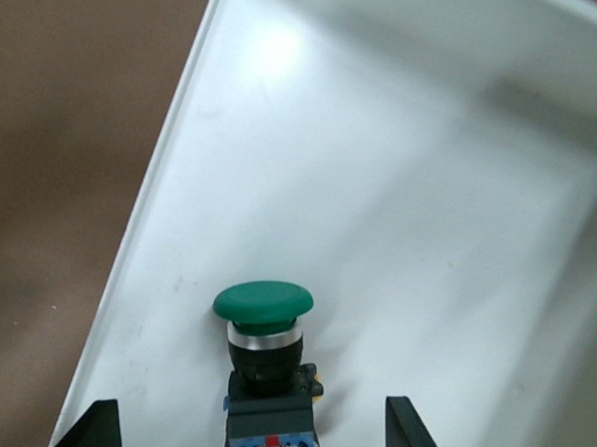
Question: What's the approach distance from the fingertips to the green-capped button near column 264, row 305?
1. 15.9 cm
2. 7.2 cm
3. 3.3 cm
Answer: 3

